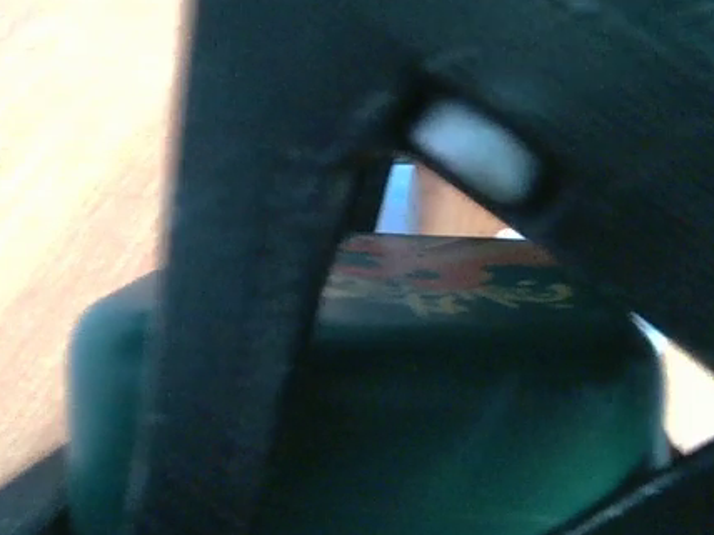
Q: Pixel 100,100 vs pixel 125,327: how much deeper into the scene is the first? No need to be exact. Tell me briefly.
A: Around 38 centimeters, I think.
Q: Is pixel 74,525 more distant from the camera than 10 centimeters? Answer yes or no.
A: no
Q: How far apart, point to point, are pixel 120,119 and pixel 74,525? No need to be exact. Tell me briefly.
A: Best guess: 39 centimeters.
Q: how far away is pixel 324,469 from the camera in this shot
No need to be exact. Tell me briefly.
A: Approximately 6 centimeters.
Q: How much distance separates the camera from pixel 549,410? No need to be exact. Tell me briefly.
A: 6 centimeters from the camera.
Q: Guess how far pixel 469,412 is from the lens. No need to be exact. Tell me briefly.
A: It's 6 centimeters away.
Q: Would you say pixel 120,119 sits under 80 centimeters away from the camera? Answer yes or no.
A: yes
